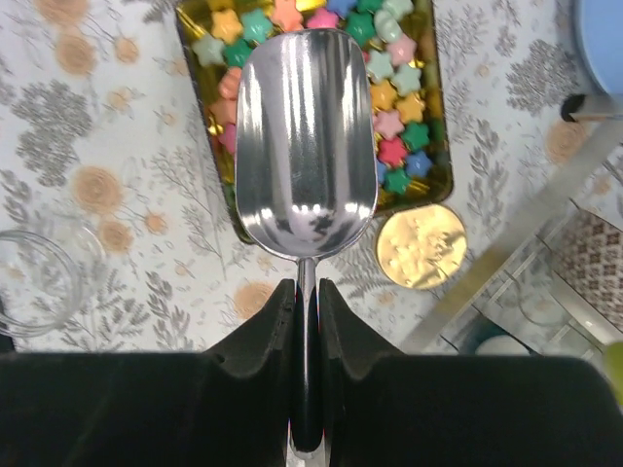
### depth of the surface at (280, 216)
about 119 mm

### depth of the surface at (560, 266)
about 282 mm

### depth of the surface at (24, 110)
about 302 mm

### depth of the surface at (292, 145)
about 116 mm

